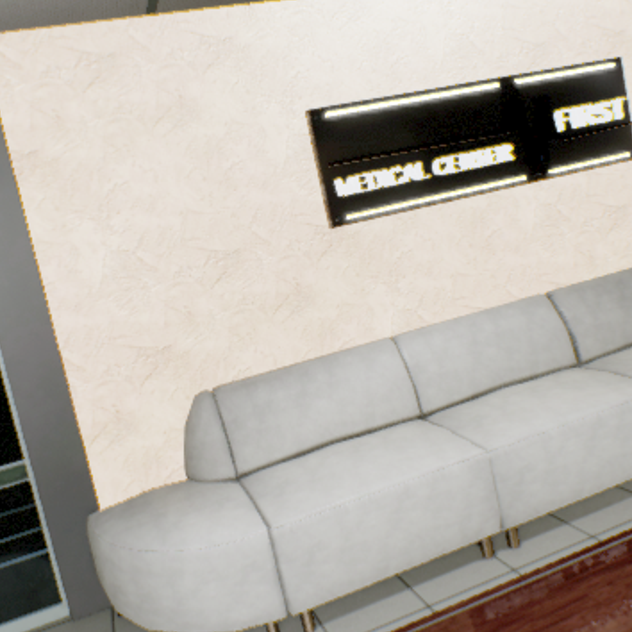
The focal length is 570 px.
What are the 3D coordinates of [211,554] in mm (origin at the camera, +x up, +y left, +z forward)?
(-1094, 498, 2645)

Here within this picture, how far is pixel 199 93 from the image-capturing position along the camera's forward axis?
329 cm

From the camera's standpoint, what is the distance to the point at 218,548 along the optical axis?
265cm

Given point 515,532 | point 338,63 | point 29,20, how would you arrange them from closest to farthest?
1. point 29,20
2. point 515,532
3. point 338,63

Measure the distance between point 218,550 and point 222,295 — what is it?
1.45 meters

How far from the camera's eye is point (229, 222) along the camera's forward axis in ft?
11.2

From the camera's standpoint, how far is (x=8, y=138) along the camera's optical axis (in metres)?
2.91

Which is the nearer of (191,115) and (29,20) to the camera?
(29,20)

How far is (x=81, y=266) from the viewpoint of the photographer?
3.11 meters

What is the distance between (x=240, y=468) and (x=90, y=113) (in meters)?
2.19

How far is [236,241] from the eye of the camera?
3443 millimetres

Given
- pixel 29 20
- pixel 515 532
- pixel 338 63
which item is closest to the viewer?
pixel 29 20

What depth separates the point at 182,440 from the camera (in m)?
3.41

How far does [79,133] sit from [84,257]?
708mm

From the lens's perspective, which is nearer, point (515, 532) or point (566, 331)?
point (515, 532)

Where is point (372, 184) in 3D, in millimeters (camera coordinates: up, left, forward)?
(834, -331, 3637)

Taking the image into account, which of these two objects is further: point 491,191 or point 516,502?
point 491,191

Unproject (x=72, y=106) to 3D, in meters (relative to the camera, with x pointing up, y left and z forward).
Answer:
(1.19, 1.38, 3.02)

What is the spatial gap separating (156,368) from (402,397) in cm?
151

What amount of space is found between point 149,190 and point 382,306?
1.68 meters

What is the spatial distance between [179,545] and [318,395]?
1.18 meters

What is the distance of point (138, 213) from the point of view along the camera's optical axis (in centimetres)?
321

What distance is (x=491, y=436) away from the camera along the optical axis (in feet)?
10.6
